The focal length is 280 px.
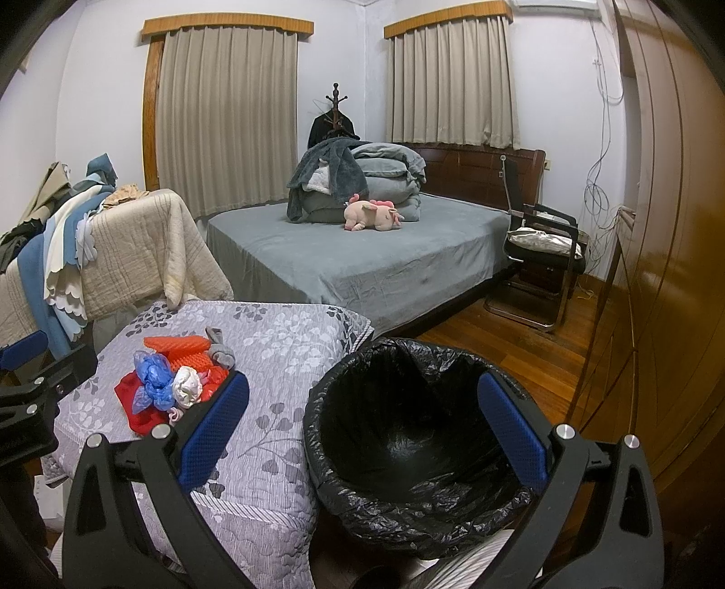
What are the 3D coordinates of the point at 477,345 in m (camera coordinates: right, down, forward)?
(0.562, 0.236, 1.284)

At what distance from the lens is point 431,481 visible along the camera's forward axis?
0.386 meters

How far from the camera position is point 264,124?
7.445 feet

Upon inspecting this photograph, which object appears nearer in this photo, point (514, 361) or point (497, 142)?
point (514, 361)

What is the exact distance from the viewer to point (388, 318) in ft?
3.644

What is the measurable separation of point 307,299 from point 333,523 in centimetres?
64.7

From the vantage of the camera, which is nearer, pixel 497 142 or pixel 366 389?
pixel 366 389

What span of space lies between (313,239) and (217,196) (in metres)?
1.715

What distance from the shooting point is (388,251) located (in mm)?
1109

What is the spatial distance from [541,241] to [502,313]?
0.487m

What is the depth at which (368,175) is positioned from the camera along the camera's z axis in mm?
1521

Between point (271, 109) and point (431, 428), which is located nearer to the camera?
point (431, 428)

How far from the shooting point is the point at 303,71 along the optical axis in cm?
226.3

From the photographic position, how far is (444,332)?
1389mm

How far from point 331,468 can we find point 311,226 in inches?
55.90

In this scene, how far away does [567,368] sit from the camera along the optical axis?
106.5 cm

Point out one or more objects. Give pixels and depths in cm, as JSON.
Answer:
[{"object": "trash bin", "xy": [363, 491], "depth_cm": 24.0}, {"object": "wooden floor", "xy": [511, 335], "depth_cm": 133.4}, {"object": "chair", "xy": [542, 257], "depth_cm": 123.7}, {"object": "bed", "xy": [363, 263], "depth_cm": 100.7}, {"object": "pink plush toy", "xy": [371, 217], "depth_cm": 138.6}, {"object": "black liner", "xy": [407, 358], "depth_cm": 44.9}]

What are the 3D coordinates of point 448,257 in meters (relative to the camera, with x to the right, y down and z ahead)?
(0.410, -0.194, 1.292)
